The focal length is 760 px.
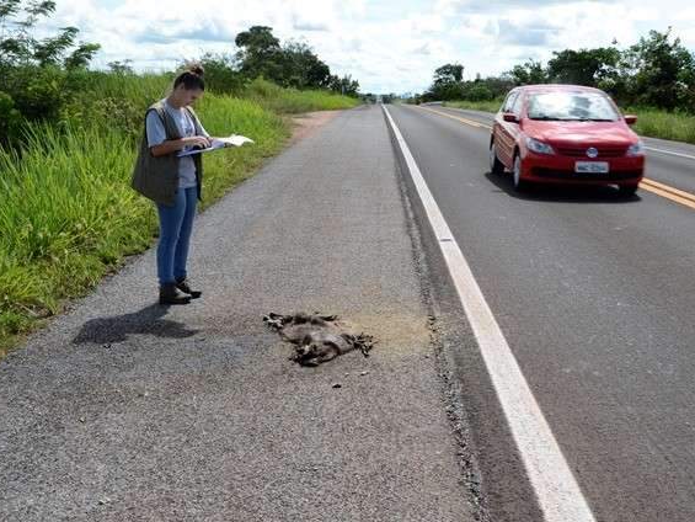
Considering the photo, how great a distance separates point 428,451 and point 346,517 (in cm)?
61

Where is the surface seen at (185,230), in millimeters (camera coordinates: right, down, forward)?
(-1202, -223, 5652)

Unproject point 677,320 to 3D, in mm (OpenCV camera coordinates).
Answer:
(2186, 396, 5086)

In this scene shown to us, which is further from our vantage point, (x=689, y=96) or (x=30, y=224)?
(x=689, y=96)

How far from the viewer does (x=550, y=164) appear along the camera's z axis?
10.6m

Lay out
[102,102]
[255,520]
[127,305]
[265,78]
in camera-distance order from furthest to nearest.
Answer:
[265,78], [102,102], [127,305], [255,520]

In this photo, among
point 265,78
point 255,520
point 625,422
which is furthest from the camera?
point 265,78

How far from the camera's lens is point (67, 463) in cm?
312

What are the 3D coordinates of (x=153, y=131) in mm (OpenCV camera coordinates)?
(-1287, -859, 5053)

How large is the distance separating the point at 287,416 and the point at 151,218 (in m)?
4.87

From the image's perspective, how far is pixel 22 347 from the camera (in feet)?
14.7

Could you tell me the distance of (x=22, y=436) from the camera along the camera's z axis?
3.37 metres

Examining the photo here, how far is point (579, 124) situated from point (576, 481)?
30.0 feet

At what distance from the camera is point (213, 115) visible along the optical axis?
17119 millimetres

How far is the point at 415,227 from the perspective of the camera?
325 inches

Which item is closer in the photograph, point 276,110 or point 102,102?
point 102,102

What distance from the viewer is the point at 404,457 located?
3.15 m

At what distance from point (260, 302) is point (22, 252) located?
87.0 inches

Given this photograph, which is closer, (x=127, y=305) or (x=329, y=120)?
(x=127, y=305)

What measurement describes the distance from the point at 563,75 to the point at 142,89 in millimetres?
54344

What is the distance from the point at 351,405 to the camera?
144 inches

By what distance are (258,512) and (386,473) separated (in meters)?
0.55

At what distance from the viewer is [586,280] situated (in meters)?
6.14
